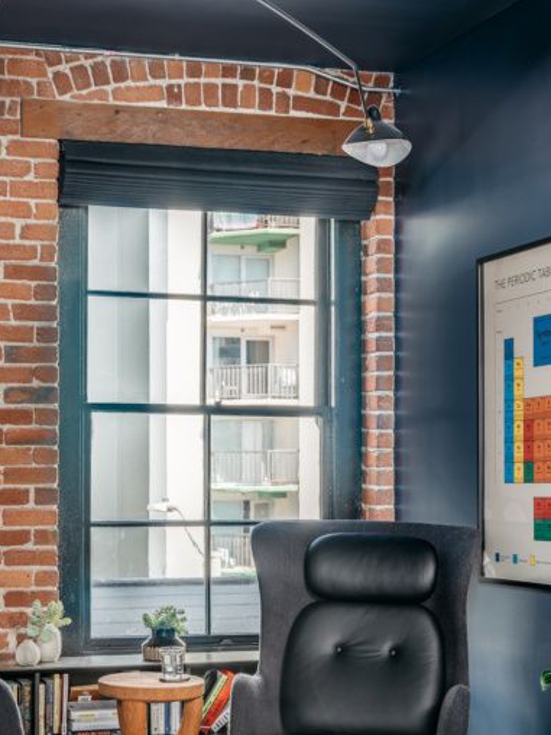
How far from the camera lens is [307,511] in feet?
17.8

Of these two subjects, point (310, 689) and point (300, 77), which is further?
point (300, 77)

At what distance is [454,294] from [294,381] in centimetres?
79

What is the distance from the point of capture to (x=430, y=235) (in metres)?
5.17

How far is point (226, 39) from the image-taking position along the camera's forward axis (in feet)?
16.5

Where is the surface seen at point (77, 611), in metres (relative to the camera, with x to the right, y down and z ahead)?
(-0.73, 0.89, 5.00)

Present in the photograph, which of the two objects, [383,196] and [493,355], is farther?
[383,196]

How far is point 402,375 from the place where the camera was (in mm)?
5356

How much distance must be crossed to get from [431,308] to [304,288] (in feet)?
1.91

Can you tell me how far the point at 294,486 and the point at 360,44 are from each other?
167cm

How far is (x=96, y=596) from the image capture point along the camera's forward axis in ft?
16.6

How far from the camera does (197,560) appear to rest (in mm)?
5201

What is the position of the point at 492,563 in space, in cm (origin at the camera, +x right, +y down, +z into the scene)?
(73, 66, 461)

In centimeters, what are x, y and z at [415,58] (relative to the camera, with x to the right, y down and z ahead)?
(52, -115, 529)

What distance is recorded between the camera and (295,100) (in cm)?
538

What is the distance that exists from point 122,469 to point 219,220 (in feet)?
3.40

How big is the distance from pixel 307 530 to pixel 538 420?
0.84 meters

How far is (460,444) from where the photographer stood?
4881 mm

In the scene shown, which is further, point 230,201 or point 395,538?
point 230,201

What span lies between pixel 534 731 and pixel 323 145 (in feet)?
7.71

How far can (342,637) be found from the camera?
4460 mm
